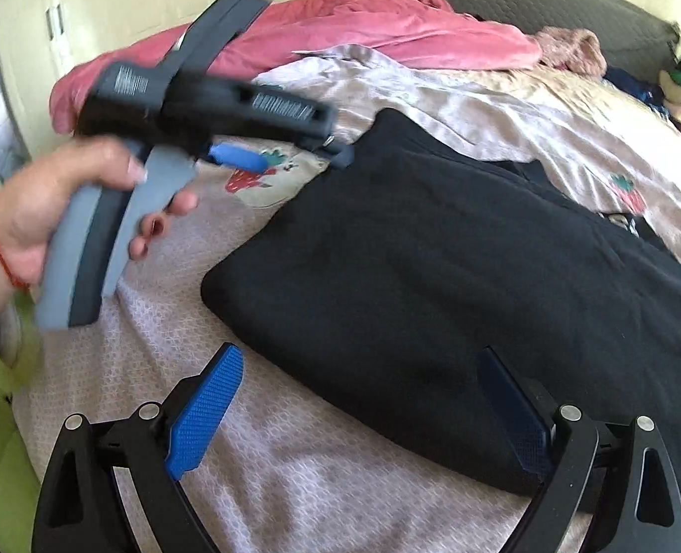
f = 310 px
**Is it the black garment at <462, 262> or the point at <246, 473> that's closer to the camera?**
I'd say the point at <246, 473>.

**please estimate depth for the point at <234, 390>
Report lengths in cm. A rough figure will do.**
11 cm from the camera.

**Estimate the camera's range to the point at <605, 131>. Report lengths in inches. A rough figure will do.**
The camera is 12 in from the point at <605, 131>.

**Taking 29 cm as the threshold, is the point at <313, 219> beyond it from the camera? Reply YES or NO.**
NO

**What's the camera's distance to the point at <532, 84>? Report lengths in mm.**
Close to 566 mm.

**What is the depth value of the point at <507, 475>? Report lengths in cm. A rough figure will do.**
I'd estimate 9 cm.

